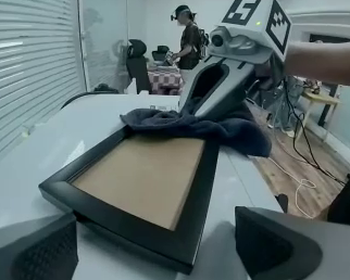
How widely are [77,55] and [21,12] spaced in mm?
336

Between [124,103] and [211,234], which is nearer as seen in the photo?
[211,234]

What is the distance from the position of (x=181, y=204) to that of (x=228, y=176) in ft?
0.208

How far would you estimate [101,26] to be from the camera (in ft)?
2.564

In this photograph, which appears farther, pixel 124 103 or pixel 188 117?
pixel 124 103

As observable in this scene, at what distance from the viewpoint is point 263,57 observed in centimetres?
16.2

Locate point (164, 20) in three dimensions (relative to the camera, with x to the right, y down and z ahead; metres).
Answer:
(-0.147, -2.265, 2.635)

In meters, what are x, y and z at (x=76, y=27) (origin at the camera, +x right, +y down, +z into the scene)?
(-0.404, -0.473, 0.521)

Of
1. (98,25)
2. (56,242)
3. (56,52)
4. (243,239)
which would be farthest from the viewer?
(98,25)

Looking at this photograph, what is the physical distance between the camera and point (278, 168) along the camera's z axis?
5.590ft

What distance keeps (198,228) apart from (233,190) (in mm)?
54

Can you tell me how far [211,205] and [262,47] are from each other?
7.05 inches

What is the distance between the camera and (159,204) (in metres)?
0.116

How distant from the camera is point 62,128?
7.91 inches

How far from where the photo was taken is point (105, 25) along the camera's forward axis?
2.768 feet

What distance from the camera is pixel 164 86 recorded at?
74.09 inches

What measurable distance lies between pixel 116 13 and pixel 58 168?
54.37 inches

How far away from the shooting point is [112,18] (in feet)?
3.079

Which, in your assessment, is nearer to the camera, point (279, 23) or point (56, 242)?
point (56, 242)

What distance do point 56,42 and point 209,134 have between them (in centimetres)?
60.4

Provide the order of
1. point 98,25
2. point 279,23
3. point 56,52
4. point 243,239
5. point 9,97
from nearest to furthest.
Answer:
1. point 243,239
2. point 279,23
3. point 9,97
4. point 56,52
5. point 98,25

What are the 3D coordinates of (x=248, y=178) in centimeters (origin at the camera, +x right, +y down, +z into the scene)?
(7.3, 3.9, 15.8)

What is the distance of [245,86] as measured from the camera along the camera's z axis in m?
0.183
